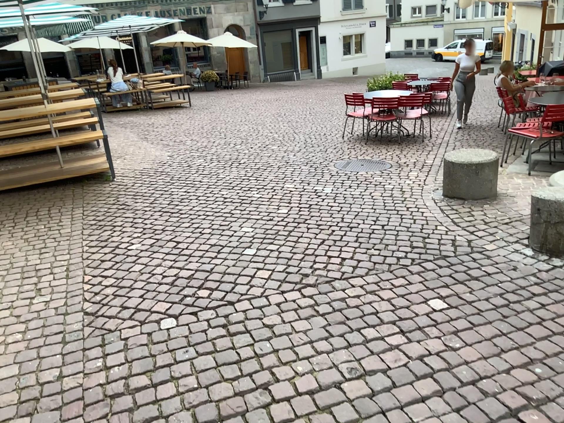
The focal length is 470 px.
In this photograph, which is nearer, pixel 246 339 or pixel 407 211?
pixel 246 339

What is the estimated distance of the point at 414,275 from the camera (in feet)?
10.00

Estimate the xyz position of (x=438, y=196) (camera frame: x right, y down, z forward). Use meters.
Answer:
(1.62, -0.16, 4.68)

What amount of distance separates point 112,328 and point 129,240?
1.35 meters

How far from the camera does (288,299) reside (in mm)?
2826

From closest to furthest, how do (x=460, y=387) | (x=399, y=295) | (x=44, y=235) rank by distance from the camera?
(x=460, y=387) < (x=399, y=295) < (x=44, y=235)

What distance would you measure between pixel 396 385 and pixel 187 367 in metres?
0.98

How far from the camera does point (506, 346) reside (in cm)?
229

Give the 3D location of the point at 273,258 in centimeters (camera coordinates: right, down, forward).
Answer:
(-3, 34, 340)

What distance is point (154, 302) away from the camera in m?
2.89

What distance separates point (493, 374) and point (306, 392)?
844mm

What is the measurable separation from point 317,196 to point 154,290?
7.49 ft

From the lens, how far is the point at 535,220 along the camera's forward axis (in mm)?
3234

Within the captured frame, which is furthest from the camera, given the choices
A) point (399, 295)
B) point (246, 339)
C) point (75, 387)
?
point (399, 295)

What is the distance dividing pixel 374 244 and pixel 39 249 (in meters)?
2.70

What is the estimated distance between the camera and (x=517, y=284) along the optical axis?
9.39 ft

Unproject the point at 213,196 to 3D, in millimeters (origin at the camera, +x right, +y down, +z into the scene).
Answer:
(-674, -167, 4965)

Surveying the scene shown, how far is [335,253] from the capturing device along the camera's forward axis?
3438 millimetres

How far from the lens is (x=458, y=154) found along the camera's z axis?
15.0 ft

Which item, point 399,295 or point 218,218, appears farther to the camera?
point 218,218

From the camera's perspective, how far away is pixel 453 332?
241 cm

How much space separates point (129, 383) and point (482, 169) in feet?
11.9

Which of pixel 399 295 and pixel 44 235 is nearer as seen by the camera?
pixel 399 295
